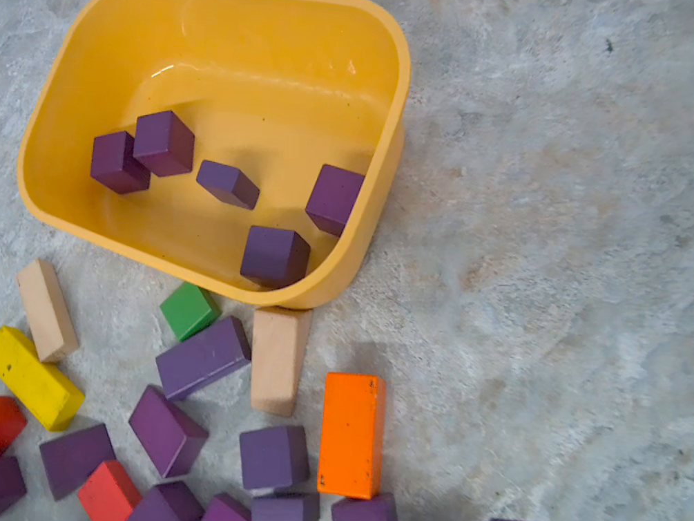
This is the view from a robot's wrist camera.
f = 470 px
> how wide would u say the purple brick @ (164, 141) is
Around 4 cm across.
